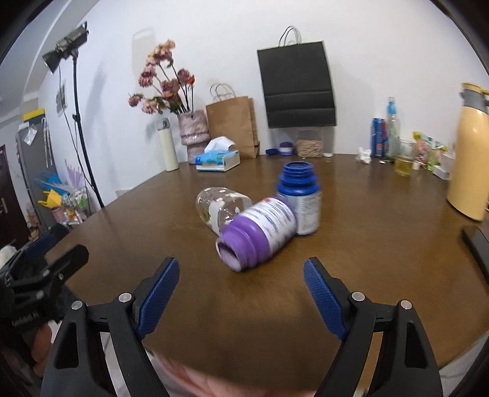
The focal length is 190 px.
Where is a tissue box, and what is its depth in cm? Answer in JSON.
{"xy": [214, 160], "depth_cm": 60.8}
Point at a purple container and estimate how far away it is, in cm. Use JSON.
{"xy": [262, 229], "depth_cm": 20.1}
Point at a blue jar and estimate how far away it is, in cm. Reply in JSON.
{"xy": [299, 188], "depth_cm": 23.8}
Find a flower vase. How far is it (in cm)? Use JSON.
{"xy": [194, 127], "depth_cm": 72.3}
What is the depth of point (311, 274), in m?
0.10
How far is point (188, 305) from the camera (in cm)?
17.8
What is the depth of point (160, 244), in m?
0.29
